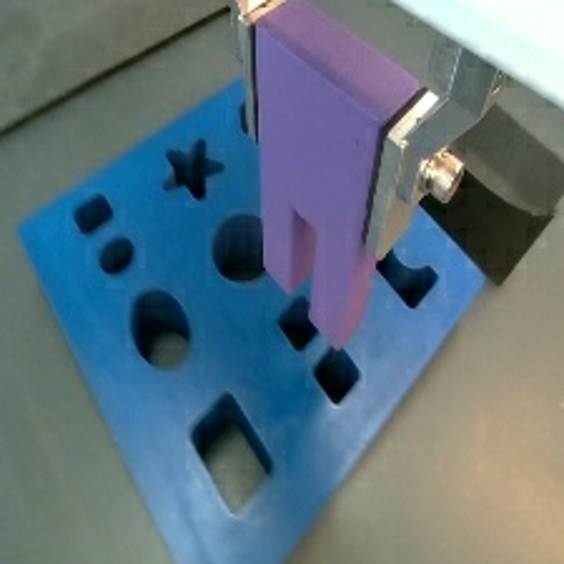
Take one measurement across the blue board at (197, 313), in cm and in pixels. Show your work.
True size ≈ 23.9 cm
Opposite edges: (49, 206), (372, 440)
Apparent size = √((372 − 49)² + (440 − 206)²) = 399 px
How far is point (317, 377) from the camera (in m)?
0.253
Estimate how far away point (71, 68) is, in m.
0.372
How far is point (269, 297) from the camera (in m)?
0.251
